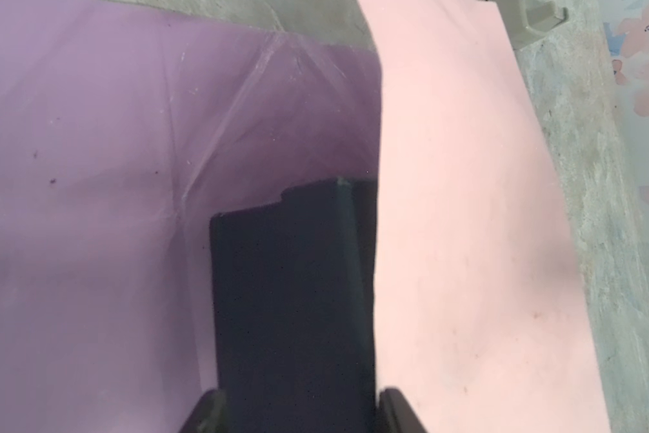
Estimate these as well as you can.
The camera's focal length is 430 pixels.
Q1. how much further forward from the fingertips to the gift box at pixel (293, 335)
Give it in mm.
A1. ~22 mm.

